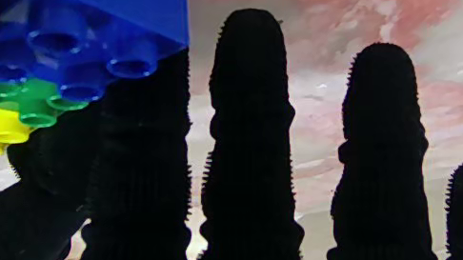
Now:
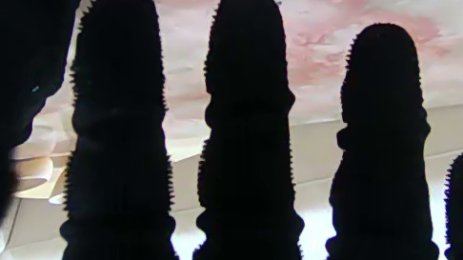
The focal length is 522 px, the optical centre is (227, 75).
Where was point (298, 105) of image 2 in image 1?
hidden
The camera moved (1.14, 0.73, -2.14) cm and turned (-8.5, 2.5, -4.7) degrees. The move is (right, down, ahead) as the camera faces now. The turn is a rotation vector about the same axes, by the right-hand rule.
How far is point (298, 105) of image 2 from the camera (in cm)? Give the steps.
Match in image 1: hidden, so can't triangulate
Depth ≈ 45.5 cm
